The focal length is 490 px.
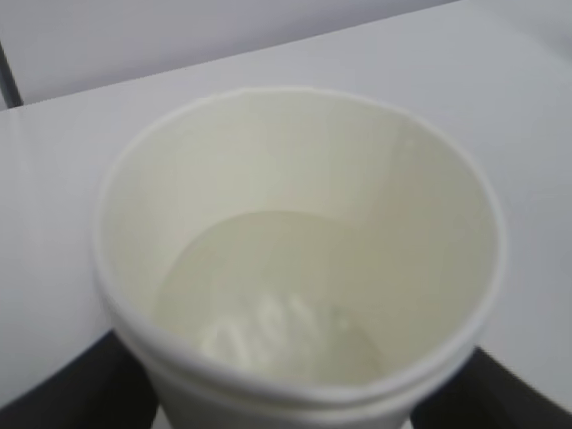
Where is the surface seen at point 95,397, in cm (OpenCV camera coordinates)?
(-3.0, 2.9, 8.0)

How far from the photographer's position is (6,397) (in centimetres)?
15.1

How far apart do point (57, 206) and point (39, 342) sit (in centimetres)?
6.8

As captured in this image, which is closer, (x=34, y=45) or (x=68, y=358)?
(x=68, y=358)

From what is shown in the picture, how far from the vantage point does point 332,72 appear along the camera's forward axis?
0.307 meters

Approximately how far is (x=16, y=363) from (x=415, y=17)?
13.62 inches

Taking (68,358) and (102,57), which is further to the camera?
(102,57)

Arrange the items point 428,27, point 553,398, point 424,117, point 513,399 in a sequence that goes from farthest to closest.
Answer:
point 428,27 → point 424,117 → point 553,398 → point 513,399

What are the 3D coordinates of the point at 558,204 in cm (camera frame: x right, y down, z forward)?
(12.2, -0.5, 22.4)

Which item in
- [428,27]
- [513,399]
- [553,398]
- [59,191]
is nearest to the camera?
[513,399]

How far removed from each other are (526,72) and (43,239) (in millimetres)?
294

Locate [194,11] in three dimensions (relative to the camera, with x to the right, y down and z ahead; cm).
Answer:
(-5.7, -12.6, 30.1)

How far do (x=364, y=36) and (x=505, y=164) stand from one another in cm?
15.4

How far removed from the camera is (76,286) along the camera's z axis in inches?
7.17

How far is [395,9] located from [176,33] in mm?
188

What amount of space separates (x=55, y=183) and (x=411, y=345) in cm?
17.7

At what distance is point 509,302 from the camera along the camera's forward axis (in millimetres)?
183

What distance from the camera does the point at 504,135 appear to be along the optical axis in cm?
26.2

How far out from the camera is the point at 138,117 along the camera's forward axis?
26.4 centimetres

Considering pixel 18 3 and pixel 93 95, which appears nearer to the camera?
pixel 18 3

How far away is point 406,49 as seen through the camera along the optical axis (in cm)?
33.4

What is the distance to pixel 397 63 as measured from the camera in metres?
0.319

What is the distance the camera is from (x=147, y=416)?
10.8 centimetres
